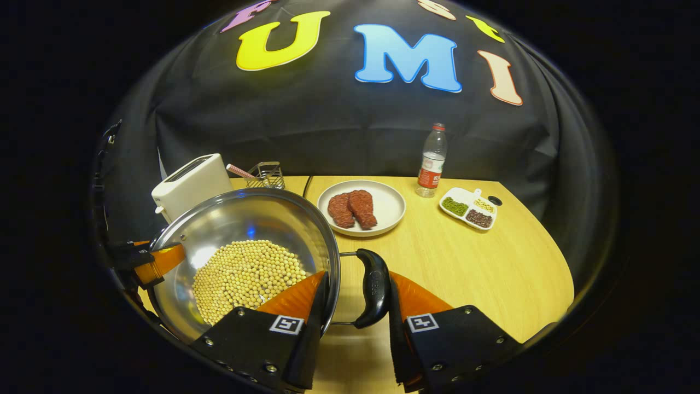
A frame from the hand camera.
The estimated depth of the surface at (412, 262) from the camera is 29.0 centimeters.
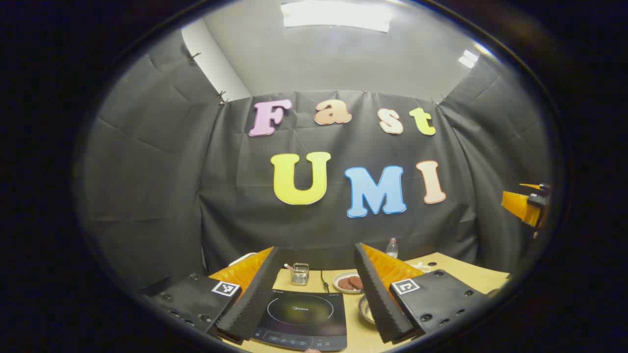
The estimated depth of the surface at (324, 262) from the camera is 78.4 centimeters.
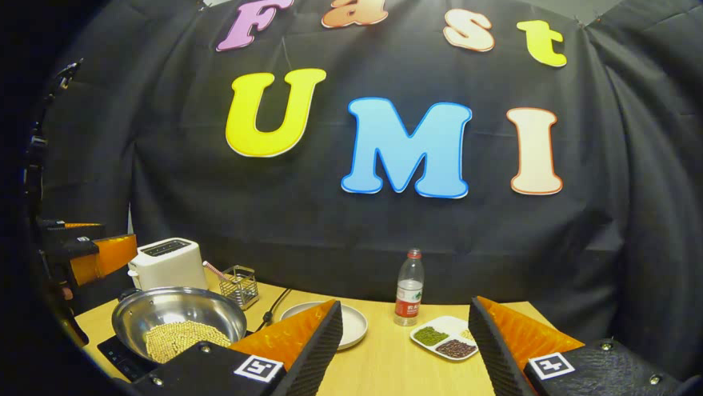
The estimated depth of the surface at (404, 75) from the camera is 67.0 centimeters.
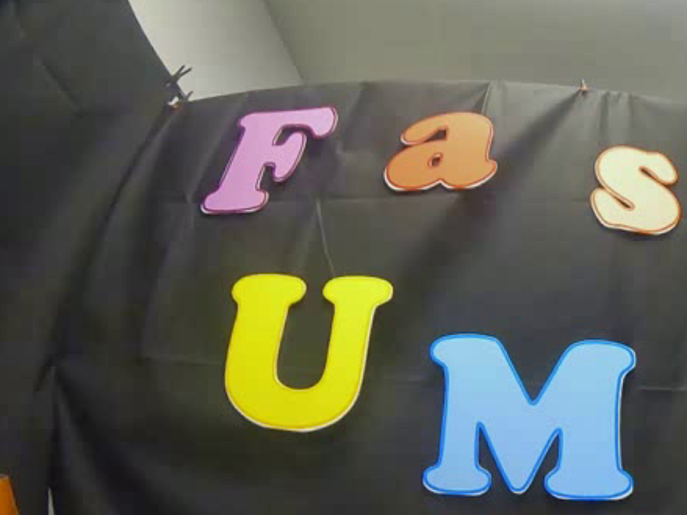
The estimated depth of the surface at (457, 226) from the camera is 95.9 centimeters.
